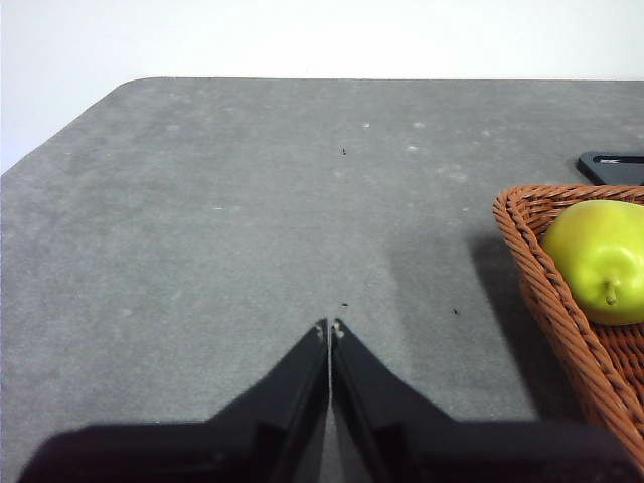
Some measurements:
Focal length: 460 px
Can you tell me whether pixel (278, 48) or pixel (268, 197) is closer to the camera? Reply in plain English.
Of pixel (278, 48) and pixel (268, 197), the lower depth value goes to pixel (268, 197).
Need to know how much deeper pixel (177, 177) is than pixel (156, 285). (in cm) Reply in plain English.
The additional distance from the camera to pixel (177, 177), beyond pixel (156, 285), is 13.4 cm.
Find the depth of pixel (306, 404). (in cm) Reply in plain English.
The camera is separated from pixel (306, 404) by 9.1 cm.
How much greater is the camera distance to pixel (270, 126) than to pixel (121, 202) in cm? Reply in plain English.
Measured from the camera, pixel (270, 126) sits behind pixel (121, 202) by 15.6 cm.
Using depth, how far is pixel (270, 126) from pixel (278, 48) in cm? Reply in plain English.
A straight line from pixel (270, 126) to pixel (278, 48) would be 21.2 cm long.
